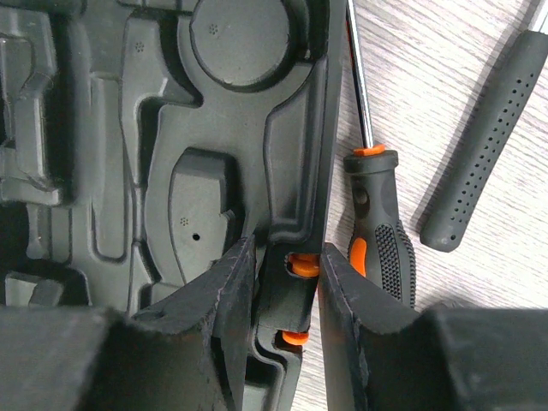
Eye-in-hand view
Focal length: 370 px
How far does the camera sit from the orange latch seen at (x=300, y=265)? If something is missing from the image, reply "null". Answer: 13.1 centimeters
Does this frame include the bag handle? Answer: no
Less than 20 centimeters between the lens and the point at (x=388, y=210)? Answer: yes
